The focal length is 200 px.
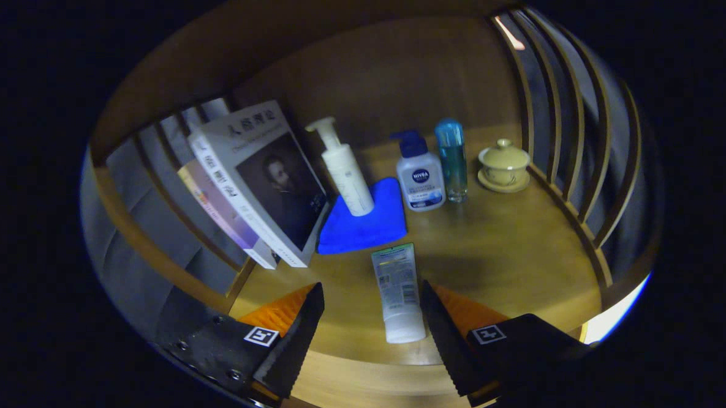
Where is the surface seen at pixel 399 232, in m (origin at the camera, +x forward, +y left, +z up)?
(0.268, -0.050, -0.044)

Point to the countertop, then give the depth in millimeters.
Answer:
(505,255), 186 millimeters

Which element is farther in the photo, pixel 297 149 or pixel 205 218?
pixel 205 218

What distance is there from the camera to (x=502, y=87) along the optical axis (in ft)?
0.68

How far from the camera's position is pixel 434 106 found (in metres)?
0.27

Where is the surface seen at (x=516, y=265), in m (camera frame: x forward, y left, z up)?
(0.167, -0.172, -0.080)

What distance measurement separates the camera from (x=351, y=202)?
1.029 ft

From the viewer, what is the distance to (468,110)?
0.26m

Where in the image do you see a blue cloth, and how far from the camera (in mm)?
[361,221], 307 mm

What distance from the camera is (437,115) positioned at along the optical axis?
0.932 ft

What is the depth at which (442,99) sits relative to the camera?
0.26 metres

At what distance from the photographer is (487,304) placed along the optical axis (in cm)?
15.0

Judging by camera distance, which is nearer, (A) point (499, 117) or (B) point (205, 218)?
(A) point (499, 117)

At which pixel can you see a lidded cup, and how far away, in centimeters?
(503, 163), 23.1 centimeters

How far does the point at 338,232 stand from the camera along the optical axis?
300mm

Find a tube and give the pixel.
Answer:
(398, 291)

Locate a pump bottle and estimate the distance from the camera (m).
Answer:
(344, 169), 0.280 m

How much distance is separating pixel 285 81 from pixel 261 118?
118 millimetres

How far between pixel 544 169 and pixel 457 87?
0.21m

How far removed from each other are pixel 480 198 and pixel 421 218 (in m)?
0.11

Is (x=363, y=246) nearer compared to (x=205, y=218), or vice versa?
(x=363, y=246)

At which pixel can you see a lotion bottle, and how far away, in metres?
(420, 178), 0.260 metres

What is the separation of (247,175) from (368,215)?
192 mm
